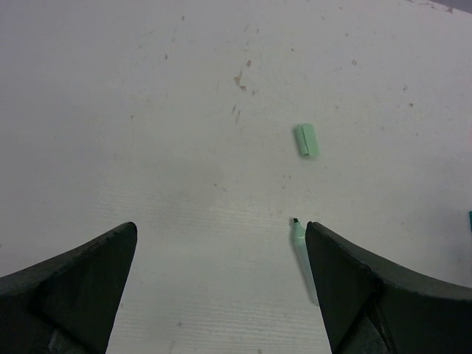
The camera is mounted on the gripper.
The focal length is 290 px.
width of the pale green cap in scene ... 2.5 cm
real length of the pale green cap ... 4.5 cm
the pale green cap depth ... 36.1 cm
